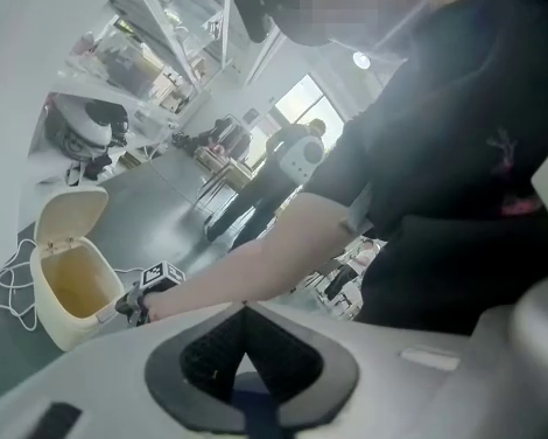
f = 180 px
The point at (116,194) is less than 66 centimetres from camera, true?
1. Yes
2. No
2
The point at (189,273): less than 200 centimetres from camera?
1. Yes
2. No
1
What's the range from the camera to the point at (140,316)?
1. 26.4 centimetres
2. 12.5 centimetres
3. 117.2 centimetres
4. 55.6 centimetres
1
